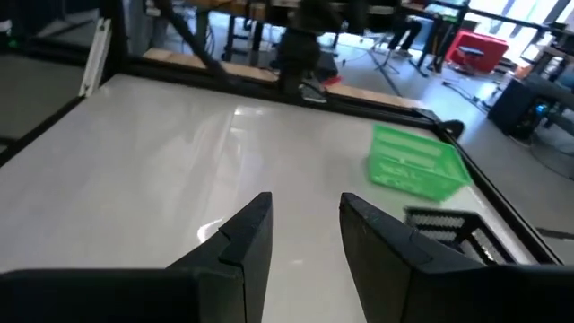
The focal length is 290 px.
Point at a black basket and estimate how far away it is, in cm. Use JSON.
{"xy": [457, 228], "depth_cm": 38.5}
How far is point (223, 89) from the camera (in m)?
0.627
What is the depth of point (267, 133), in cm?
53.6
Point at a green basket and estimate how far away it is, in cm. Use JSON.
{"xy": [399, 152], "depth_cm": 53.8}
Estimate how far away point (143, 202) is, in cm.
35.0
